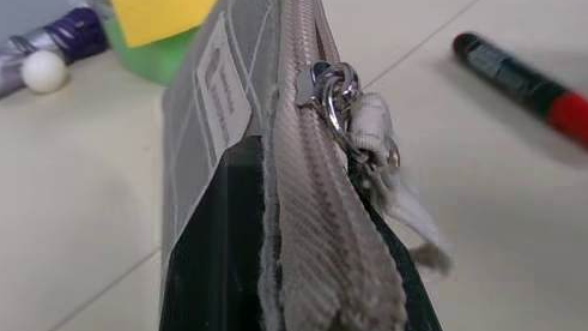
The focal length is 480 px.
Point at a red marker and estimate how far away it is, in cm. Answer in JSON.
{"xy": [531, 84], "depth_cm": 24.5}
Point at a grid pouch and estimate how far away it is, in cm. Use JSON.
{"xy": [240, 49], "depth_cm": 13.1}
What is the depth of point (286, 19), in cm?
10.0
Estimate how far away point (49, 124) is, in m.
0.403
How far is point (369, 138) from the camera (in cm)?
7.1
